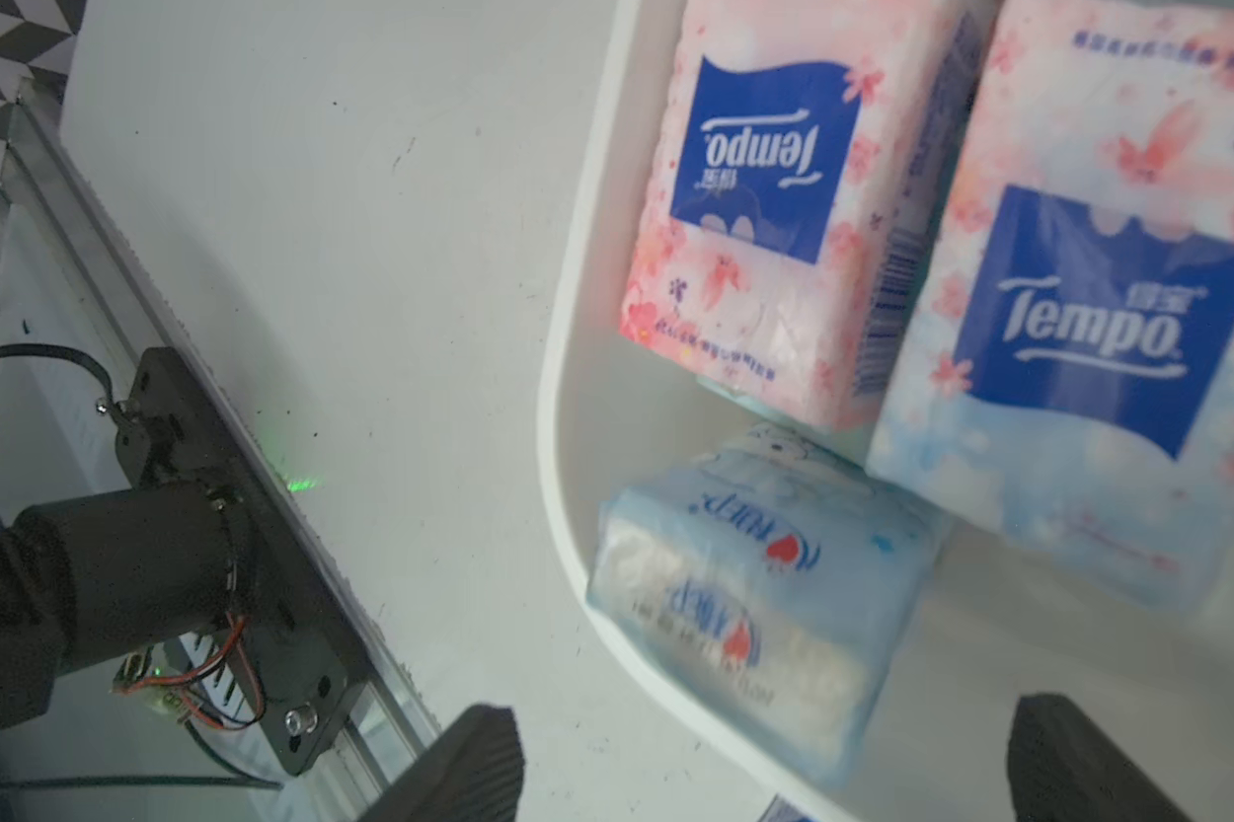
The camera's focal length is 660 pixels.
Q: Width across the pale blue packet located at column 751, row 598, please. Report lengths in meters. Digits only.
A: 0.049
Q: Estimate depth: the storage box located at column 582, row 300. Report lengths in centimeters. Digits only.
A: 11.7
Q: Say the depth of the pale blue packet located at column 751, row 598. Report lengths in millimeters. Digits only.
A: 97
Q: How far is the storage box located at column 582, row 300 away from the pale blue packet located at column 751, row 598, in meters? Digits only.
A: 0.054
